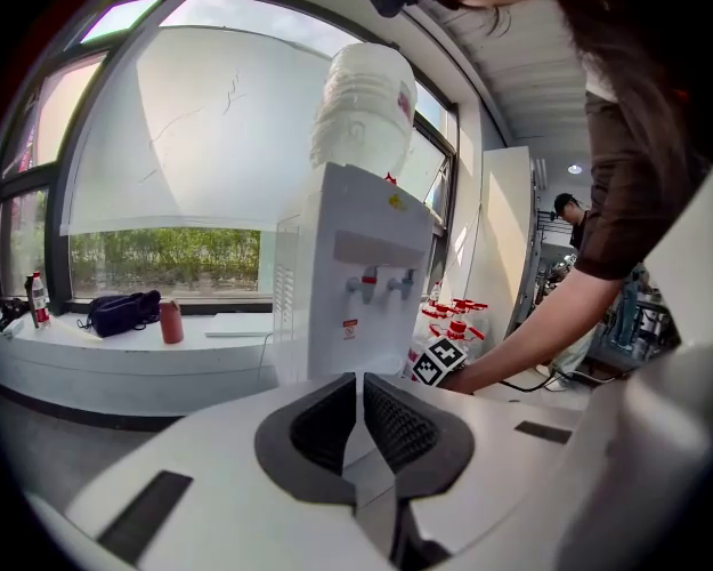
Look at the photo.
Ranking the dispenser located at <351, 267> and the point at <284, 396> by depth, the farther comes out as the dispenser located at <351, 267>.
Along the camera's viewing axis, the point at <366, 241> is 10.9 in out.
The camera sees the point at <366, 369> at a depth of 15.2 in.
Between the point at <253, 209> and the point at <470, 198>, the object deeper in the scene is the point at <470, 198>.
Seen from the camera, the point at <469, 173> lies at a depth of 49.2 in.
